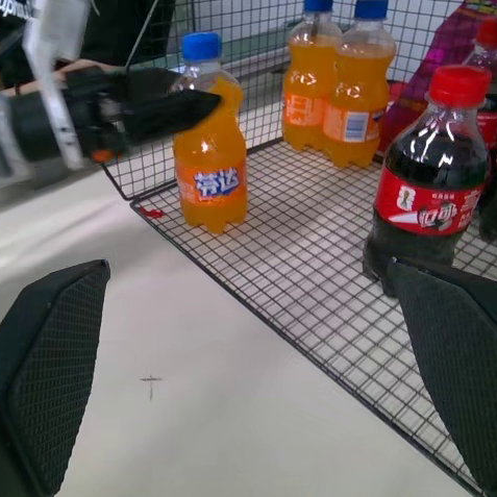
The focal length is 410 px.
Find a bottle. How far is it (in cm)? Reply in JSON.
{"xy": [437, 162], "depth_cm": 24.2}
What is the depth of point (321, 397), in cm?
25.1
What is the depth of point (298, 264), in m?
0.346
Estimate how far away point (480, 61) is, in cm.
31.4
